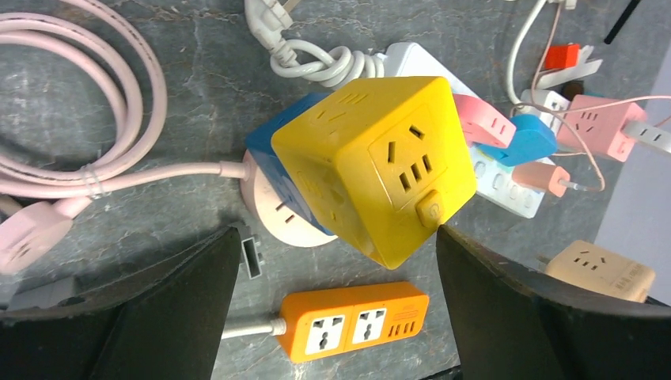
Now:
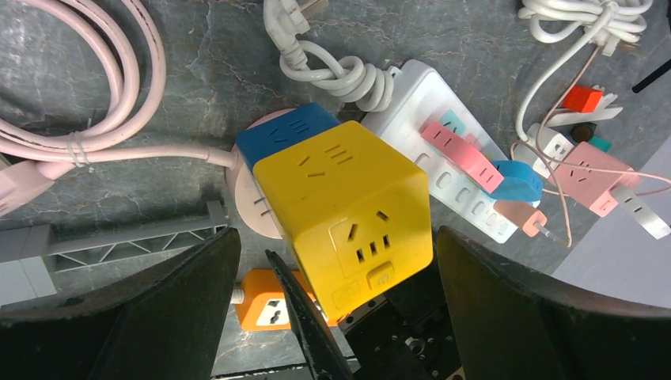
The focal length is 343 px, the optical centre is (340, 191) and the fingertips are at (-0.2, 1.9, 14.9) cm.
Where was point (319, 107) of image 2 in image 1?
[317, 94]
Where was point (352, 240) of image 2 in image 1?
[392, 162]
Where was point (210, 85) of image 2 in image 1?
[210, 99]
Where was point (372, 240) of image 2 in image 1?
[412, 161]
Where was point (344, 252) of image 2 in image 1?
[388, 178]
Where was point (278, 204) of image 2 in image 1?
[305, 148]
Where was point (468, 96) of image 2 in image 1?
[454, 72]
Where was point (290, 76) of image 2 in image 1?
[282, 74]
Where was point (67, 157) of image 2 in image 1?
[83, 189]
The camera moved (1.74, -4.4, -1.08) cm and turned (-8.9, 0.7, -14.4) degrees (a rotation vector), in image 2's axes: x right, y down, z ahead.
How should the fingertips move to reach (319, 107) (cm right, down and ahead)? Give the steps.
Match in image 1: (317, 94)
Lens distortion: small
With the camera's turn undone = (317, 94) rotated by (8.9, -0.7, 14.4) degrees = (345, 30)
Shift in y = 30 - 107 = -77 px
Pixels from centre = 30 - 191 = -161 px
Depth = (focal length * move down - pixels from centre * move ahead) / shift = (343 * (-4.4) - (-161) * (-1.08)) / (-77) = (-1509.2 - 173.88) / (-77) = -1683.08 / (-77) = 21.9 cm
Right of the camera = (x - centre x) * depth / focal length = (319 - 340) * 21.9 / 343 = -1.3 cm
Down from the camera = (y - centre y) * depth / focal length = (107 - 191) * 21.9 / 343 = -5.4 cm
From the fingertips = (right, down, depth) - fingertips = (-1.3, -5.4, 21.9) - (-0.2, 1.9, 14.9) = (-1.1, -7.3, 7.0) cm
Is that point where the fingertips would close? no
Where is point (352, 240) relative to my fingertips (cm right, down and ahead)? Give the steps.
Match in image 1: (392, 162)
Lens distortion: small
With the camera's turn undone = (392, 162) rotated by (8.9, -0.7, 14.4) degrees = (401, 122)
Shift in y = 122 - 240 = -118 px
Pixels from centre = 122 - 191 = -69 px
Depth = (focal length * move down - pixels from centre * move ahead) / shift = (343 * (-4.4) - (-69) * (-1.08)) / (-118) = (-1509.2 - 74.52) / (-118) = -1583.72 / (-118) = 13.4 cm
Right of the camera = (x - centre x) * depth / focal length = (352 - 340) * 13.4 / 343 = 0.5 cm
Down from the camera = (y - centre y) * depth / focal length = (240 - 191) * 13.4 / 343 = 1.9 cm
From the fingertips = (right, down, depth) - fingertips = (0.5, 1.9, 13.4) - (-0.2, 1.9, 14.9) = (0.7, 0.0, -1.5) cm
Is that point where the fingertips would close? maybe
